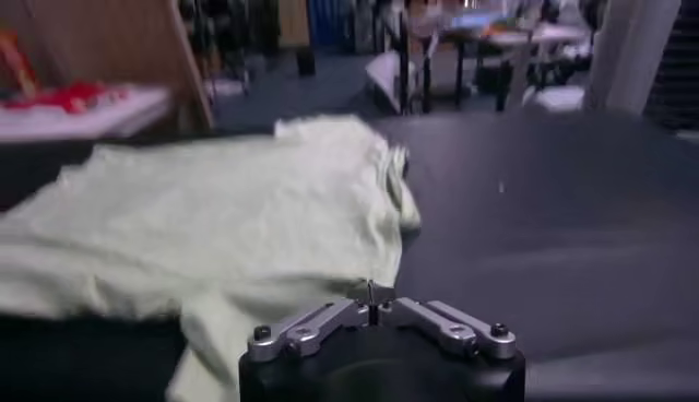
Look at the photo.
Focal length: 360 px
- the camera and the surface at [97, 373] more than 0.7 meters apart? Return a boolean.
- False
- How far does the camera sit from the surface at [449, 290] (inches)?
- Relative to the camera, the surface at [449, 290] sits at a depth of 13.7 inches.
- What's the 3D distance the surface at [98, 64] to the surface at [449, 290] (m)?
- The Euclidean distance from the surface at [98, 64] to the surface at [449, 290] measures 1.693 meters.
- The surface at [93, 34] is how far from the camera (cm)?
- In camera coordinates, the surface at [93, 34] has a depth of 139.0 centimeters.
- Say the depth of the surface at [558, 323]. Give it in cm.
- The range from the camera to the surface at [558, 323] is 29.6 centimeters.
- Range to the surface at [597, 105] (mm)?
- The camera is separated from the surface at [597, 105] by 1247 millimeters.
